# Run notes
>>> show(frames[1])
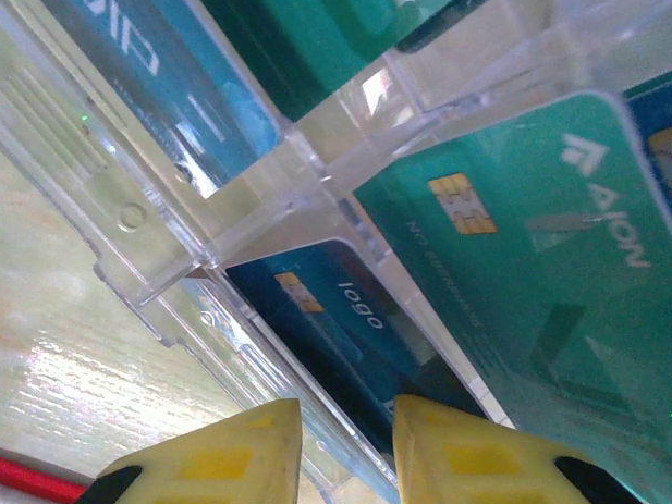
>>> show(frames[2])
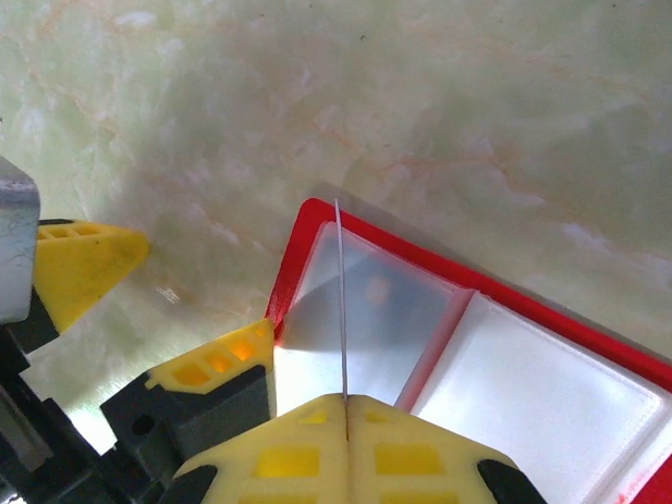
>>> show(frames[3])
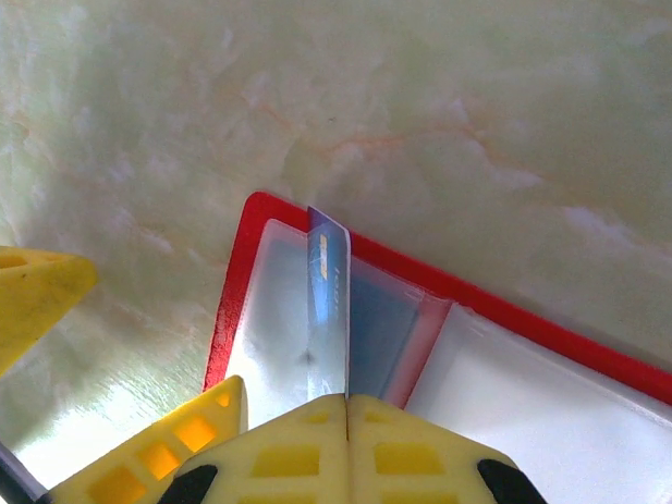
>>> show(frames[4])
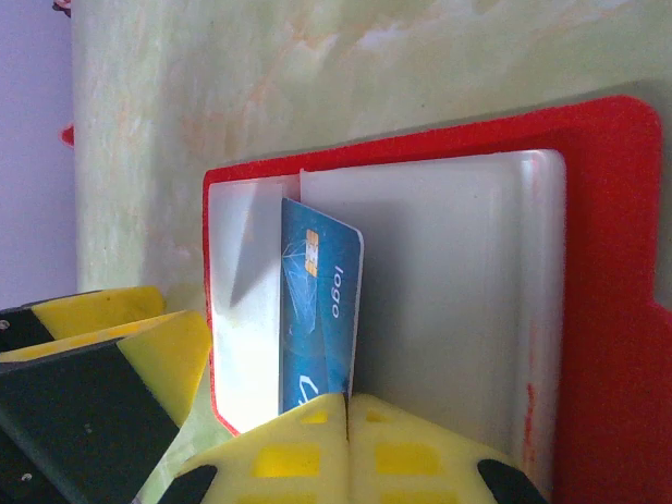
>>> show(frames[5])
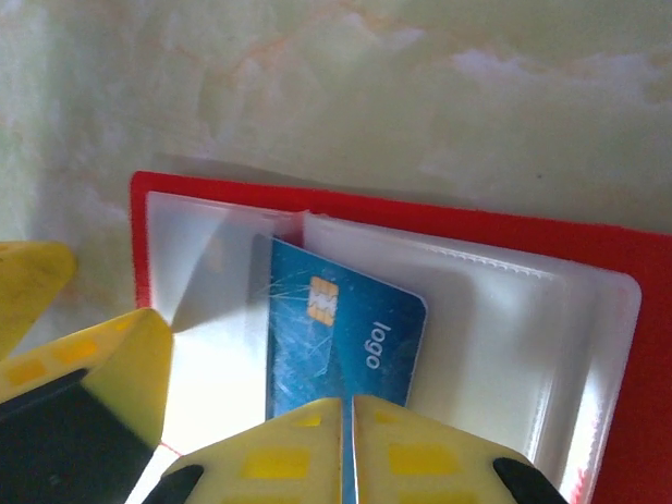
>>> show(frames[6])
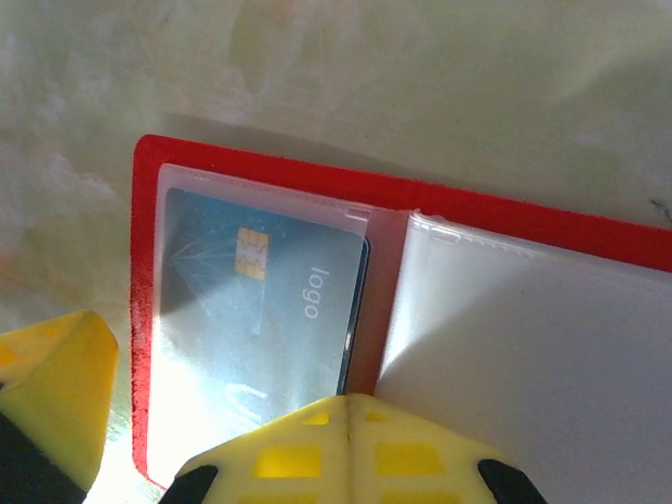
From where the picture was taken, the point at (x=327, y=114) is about 9.3 centimetres away.
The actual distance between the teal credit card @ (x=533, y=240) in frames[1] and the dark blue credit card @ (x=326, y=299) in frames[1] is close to 3.9 centimetres.
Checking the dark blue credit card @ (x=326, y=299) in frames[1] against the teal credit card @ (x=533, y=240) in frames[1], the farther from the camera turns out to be the dark blue credit card.
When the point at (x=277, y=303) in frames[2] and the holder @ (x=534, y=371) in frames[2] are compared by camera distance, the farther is the point at (x=277, y=303) in frames[2].
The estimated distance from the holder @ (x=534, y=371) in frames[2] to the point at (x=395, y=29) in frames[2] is 13.5 centimetres.
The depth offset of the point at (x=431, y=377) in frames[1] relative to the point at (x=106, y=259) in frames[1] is -4.5 centimetres.
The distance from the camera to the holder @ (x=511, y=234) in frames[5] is 8.4 centimetres.
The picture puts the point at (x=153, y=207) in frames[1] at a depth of 12.4 centimetres.
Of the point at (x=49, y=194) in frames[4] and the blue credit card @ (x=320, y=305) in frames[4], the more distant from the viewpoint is the point at (x=49, y=194) in frames[4].
